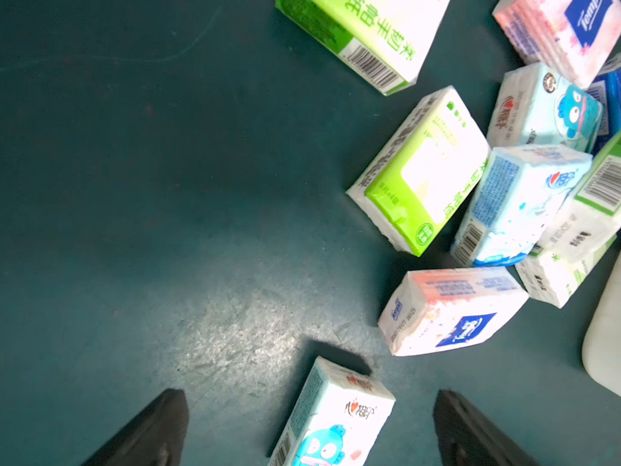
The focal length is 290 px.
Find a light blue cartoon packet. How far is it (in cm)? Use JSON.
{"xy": [342, 409], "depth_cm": 16.3}
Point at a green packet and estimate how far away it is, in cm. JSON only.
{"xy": [379, 34], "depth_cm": 13.0}
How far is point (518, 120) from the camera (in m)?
0.17
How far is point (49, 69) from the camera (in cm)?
11.6
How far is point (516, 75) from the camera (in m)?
0.17
